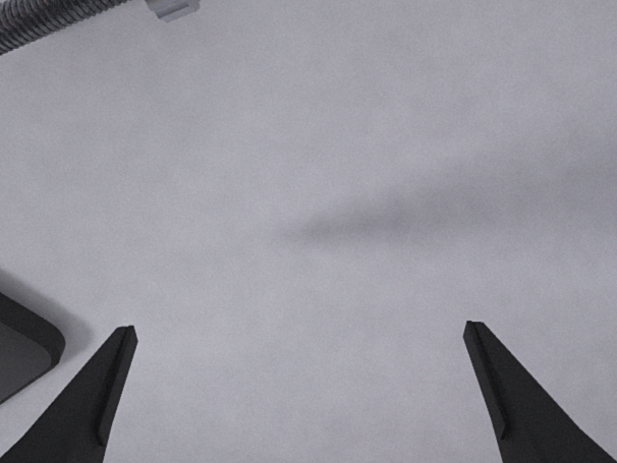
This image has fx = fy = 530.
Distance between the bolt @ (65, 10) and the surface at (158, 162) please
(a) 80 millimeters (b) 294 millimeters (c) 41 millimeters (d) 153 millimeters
(c) 41 millimeters
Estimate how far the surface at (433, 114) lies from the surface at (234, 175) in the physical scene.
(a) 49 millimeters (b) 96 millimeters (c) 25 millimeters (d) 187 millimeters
(a) 49 millimeters
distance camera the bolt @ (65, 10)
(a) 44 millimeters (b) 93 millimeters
(b) 93 millimeters
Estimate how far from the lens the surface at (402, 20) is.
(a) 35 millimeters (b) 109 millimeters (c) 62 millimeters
(b) 109 millimeters
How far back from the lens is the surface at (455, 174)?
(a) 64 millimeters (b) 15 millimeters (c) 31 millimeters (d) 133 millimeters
(d) 133 millimeters
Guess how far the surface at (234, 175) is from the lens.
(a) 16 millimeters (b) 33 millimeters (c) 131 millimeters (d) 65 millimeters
(c) 131 millimeters
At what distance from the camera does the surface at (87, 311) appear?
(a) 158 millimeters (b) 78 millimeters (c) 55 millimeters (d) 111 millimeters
(a) 158 millimeters
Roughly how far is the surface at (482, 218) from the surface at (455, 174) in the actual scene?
17 millimeters
